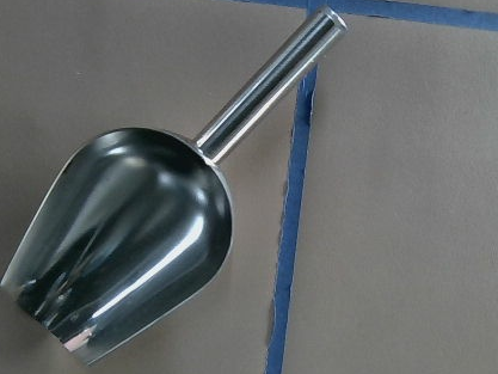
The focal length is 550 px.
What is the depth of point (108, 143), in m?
0.286
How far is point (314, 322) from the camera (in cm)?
33.8
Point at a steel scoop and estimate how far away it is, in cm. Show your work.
Position in the image: (121, 245)
Opposite edges: (45, 326), (328, 9)
Span in pixels = √((328 - 45)² + (326 - 9)²) = 425 px
Actual span ≈ 23.3 cm
Depth = focal length · actual span / span in pixels = 550 · 23.3 / 425 = 30.2 cm
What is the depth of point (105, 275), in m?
0.305
